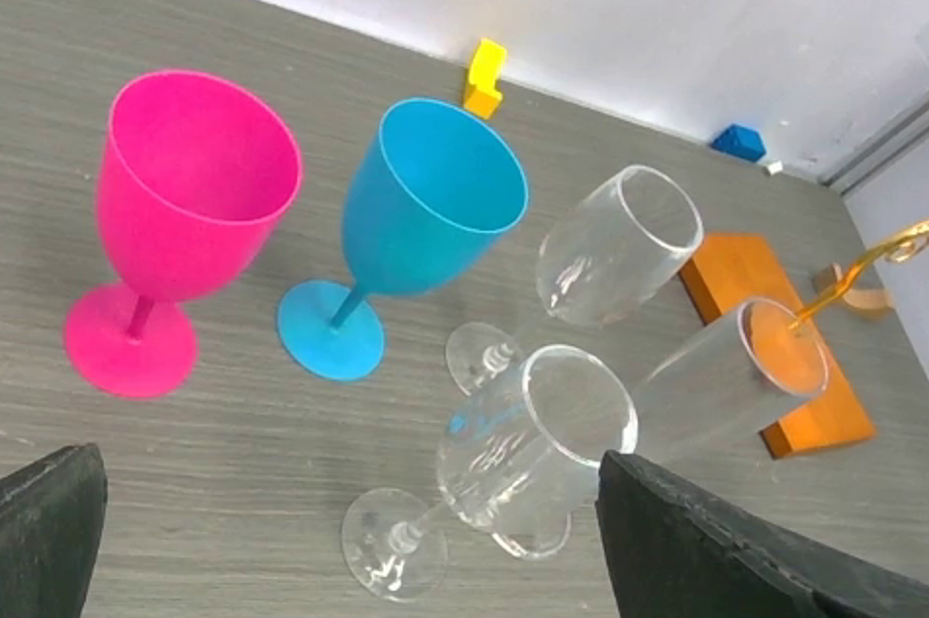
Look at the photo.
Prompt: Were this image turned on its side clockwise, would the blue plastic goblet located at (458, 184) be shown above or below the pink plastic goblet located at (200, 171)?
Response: below

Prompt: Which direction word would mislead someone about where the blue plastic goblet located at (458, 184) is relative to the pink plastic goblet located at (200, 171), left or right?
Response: left

